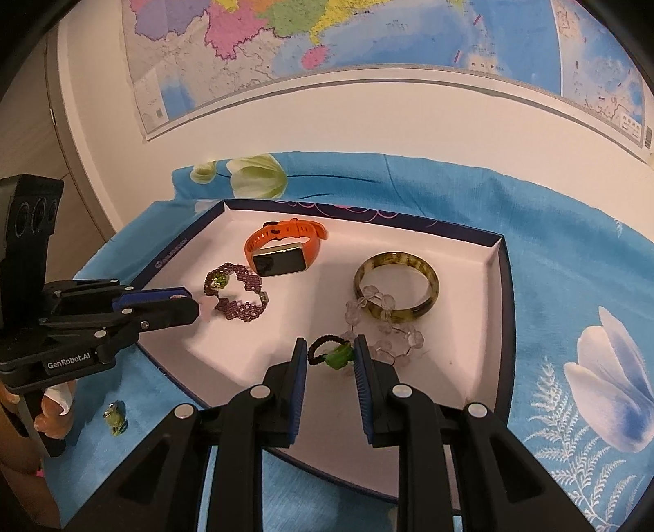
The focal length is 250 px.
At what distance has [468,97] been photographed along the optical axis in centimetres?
17.3

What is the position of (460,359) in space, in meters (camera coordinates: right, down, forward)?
(0.080, 0.046, 0.133)

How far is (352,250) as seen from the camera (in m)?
0.212

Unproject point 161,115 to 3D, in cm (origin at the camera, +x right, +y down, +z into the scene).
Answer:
(-35.7, -35.7, 35.6)

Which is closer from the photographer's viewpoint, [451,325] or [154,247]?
[451,325]

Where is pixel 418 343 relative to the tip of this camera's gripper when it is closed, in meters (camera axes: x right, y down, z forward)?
(0.054, 0.001, 0.014)

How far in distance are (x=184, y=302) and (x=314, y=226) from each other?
0.131 metres

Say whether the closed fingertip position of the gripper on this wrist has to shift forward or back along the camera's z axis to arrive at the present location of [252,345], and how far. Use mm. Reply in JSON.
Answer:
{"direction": "forward", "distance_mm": 33}

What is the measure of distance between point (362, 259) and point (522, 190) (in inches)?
7.72

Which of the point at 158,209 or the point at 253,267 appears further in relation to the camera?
the point at 158,209

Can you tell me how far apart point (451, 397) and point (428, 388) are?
0.015 metres

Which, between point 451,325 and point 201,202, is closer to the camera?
point 451,325

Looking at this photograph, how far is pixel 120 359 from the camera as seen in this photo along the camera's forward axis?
0.164 metres

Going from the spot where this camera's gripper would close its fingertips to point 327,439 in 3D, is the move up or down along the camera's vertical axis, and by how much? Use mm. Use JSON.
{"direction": "down", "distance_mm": 46}

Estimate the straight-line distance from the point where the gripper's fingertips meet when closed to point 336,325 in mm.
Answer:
36

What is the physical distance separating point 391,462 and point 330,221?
19.7 centimetres

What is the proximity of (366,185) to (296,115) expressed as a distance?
0.442 feet

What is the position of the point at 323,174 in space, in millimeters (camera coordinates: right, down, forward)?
(-6, -138, 297)

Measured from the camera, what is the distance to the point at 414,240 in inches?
7.81

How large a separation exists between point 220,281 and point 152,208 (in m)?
0.353

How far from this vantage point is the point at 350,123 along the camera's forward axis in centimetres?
25.6

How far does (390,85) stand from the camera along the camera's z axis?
7.98 inches

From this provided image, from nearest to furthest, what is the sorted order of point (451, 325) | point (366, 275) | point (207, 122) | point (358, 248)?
point (451, 325) < point (366, 275) < point (358, 248) < point (207, 122)

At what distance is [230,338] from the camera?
0.552ft

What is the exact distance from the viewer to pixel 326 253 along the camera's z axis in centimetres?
21.5

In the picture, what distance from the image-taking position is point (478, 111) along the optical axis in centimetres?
17.8

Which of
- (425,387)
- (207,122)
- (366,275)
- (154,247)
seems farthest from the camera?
(207,122)
